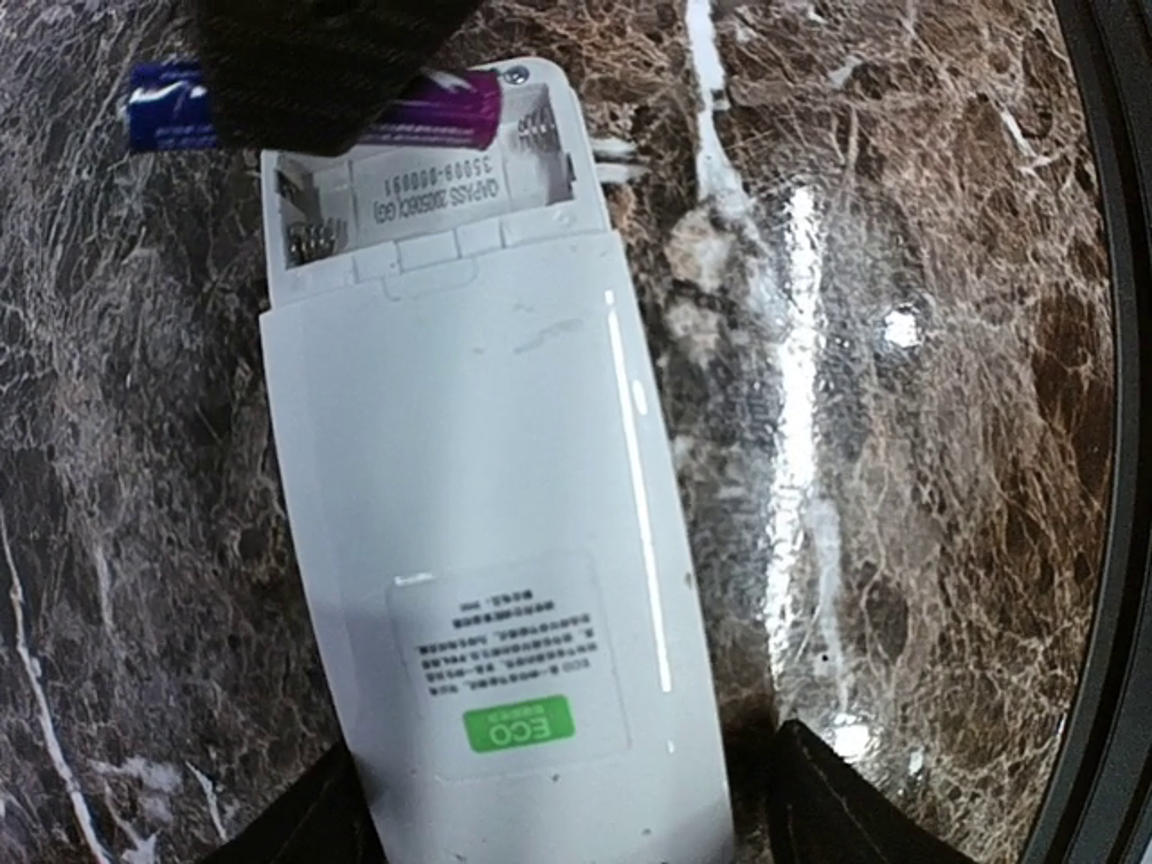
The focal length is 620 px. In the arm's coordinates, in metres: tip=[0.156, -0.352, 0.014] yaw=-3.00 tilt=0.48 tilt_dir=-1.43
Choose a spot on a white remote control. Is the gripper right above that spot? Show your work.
White remote control: pixel (486, 517)
Spot straight below the gripper: (575, 761)
Offset right in the picture ≈ -0.010 m
Offset up in the picture ≈ 0.043 m
Picture right, in the arm's axes = (cos(yaw), sin(yaw)) = (cos(-3.00), sin(-3.00)) = (-0.990, -0.141)
Picture up, in the arm's axes = (-sin(yaw), cos(yaw)) = (0.141, -0.990)
Move = offset right × picture right + offset up × picture up = -0.010 × (-0.990, -0.141) + 0.043 × (0.141, -0.990) = (0.016, -0.041) m
New position = tip + move = (0.156, -0.352) + (0.016, -0.041) = (0.172, -0.393) m
Length of the move = √(0.016² + (-0.041)²) = 0.044 m
Lined up (within 0.02 m)? 0.044 ≥ 0.02, so no
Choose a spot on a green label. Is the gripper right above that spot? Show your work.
Green label: pixel (537, 720)
Spot straight below the gripper: (575, 761)
Offset right in the picture ≈ -0.005 m
Offset up in the picture ≈ 0.015 m
Picture right, in the arm's axes = (cos(yaw), sin(yaw)) = (cos(-3.00), sin(-3.00)) = (-0.990, -0.141)
Picture up, in the arm's axes = (-sin(yaw), cos(yaw)) = (0.141, -0.990)
Move = offset right × picture right + offset up × picture up = -0.005 × (-0.990, -0.141) + 0.015 × (0.141, -0.990) = (0.007, -0.014) m
New position = tip + move = (0.156, -0.352) + (0.007, -0.014) = (0.163, -0.366) m
Length of the move = √(0.007² + (-0.014)²) = 0.016 m
Lined up (within 0.02 m)? 0.016 < 0.02, so yes
